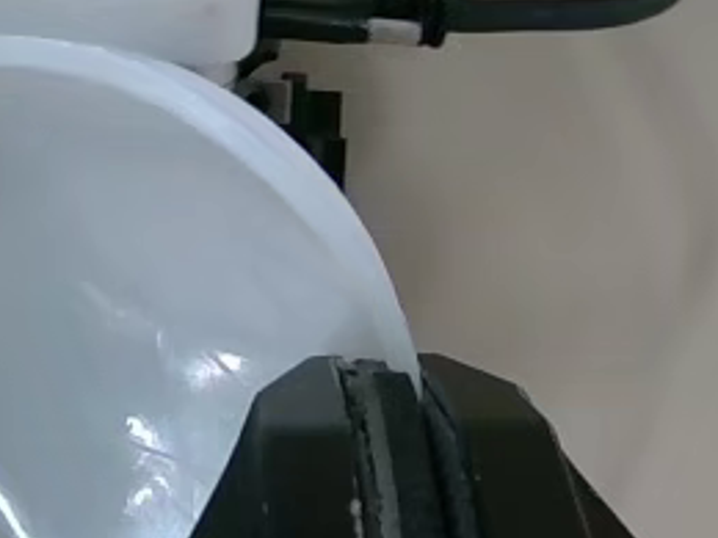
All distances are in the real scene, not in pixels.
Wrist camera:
The segment joining point (95, 17) and point (280, 528) has a length of 3.9 in.
Given point (280, 528) and the lid at (51, 349), the farther one from the lens is the lid at (51, 349).
In this photo, of point (15, 161) and point (95, 17), the more distant one is point (95, 17).
Looking through the camera, point (597, 62) is about 10.5 in away.
In this image, the depth of point (89, 233) is roughly 4.5 in.
